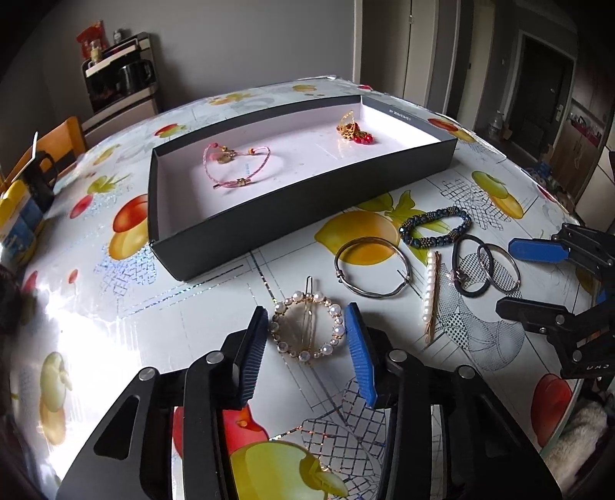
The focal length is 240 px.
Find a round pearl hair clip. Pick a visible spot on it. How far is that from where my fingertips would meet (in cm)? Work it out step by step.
Where the fingertips would meet: pixel (307, 316), depth ≈ 13.1 cm
Round pearl hair clip: pixel (300, 297), depth ≈ 12.9 cm
Ahead = object depth − fingertip depth = 12.9 − 13.1 = -0.2 cm
Right of the fingertips ≈ -0.4 cm
Down from the fingertips ≈ -1.1 cm
Distance = √(ahead² + right² + down²) = √((-0.2)² + (-0.4)² + (-1.1)²) = 1.2 cm
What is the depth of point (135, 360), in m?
0.109
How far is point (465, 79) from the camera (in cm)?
193.1
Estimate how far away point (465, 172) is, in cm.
22.9
